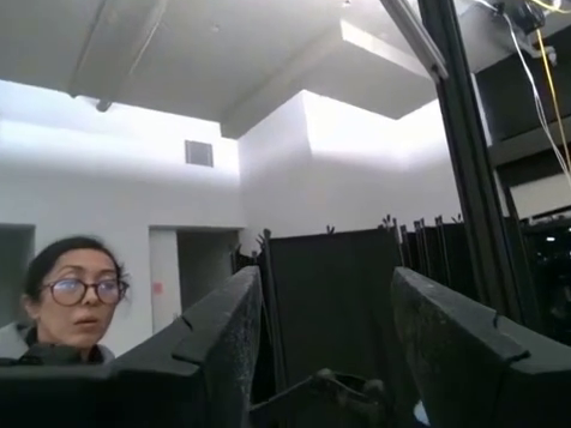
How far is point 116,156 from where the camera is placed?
10.700 ft

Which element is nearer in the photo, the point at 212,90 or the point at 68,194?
the point at 68,194

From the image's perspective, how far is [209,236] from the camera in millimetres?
3618

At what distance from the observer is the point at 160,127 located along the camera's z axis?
3.534 meters

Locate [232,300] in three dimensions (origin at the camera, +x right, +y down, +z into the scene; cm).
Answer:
(-1.1, 1.8, 8.3)

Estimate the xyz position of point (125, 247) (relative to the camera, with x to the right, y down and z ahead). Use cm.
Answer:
(-127.9, 26.9, 313.1)

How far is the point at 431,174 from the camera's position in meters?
3.148

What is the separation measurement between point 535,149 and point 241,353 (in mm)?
3486

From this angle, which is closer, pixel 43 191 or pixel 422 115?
pixel 43 191

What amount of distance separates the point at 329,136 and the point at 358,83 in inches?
19.07

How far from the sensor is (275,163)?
3.434 metres

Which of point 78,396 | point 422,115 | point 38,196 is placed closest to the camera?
point 78,396

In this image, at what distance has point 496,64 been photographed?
126.57 inches

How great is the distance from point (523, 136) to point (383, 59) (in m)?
1.272

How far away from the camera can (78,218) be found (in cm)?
298.0

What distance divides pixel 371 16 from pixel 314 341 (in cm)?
215.3

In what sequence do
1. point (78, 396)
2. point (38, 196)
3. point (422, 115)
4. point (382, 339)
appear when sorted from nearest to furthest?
point (78, 396), point (382, 339), point (38, 196), point (422, 115)

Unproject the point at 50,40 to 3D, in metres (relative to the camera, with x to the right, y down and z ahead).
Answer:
(-1.545, -1.147, 2.573)

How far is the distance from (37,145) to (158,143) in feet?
3.035

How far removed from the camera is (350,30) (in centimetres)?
270.1

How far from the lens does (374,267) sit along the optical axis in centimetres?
234.2

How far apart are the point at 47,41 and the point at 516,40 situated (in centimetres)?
328.1

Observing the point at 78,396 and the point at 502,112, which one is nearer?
the point at 78,396
